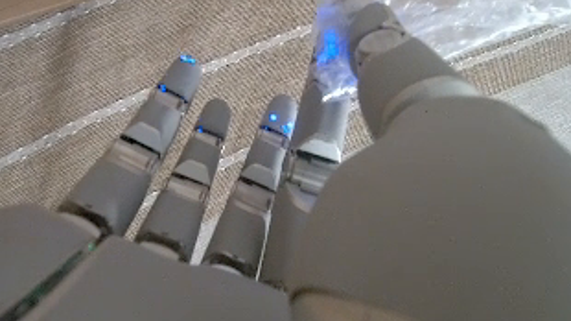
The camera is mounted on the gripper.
**Question:** Which is nearer to the camera, would you say: point (485, 82) or point (175, 17)?
**Answer:** It's point (175, 17).

**Question:** Measure how far point (52, 142) and point (148, 59) are from each other. [inches]
**Answer:** approx 5.5 inches

**Question:** what depth is point (148, 59) at
[inches]
**Answer:** Depth: 18.7 inches.

**Question:** How far does point (122, 10) lie from the point of view of this shot in inches?
**Answer:** Roughly 18.3 inches.

